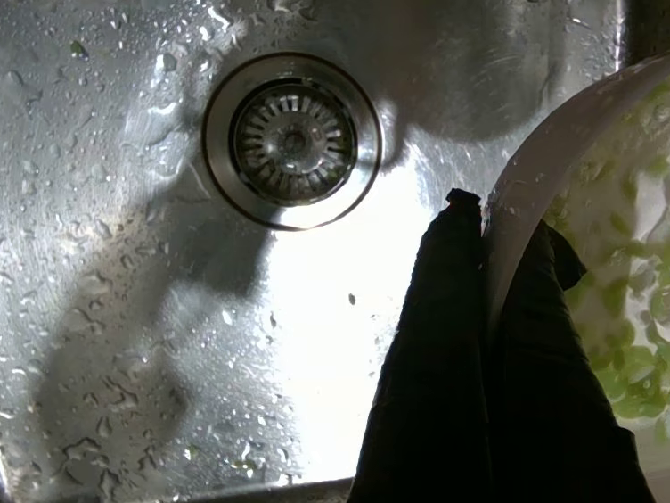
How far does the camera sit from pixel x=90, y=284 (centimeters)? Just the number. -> 42.5
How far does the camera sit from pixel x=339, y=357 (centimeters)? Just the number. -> 44.3
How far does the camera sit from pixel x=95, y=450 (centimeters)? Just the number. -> 46.1
